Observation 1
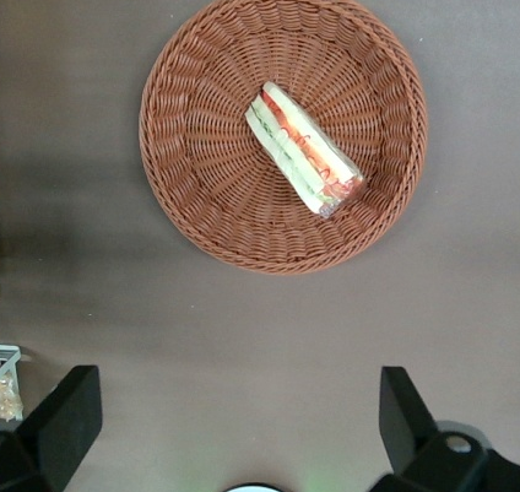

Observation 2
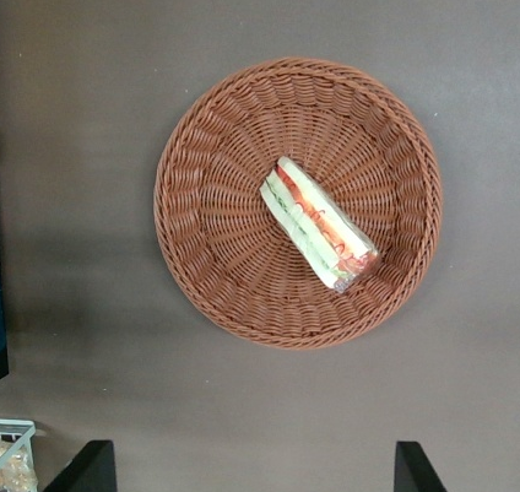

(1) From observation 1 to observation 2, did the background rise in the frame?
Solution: no
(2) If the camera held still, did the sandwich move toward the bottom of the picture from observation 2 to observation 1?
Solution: no
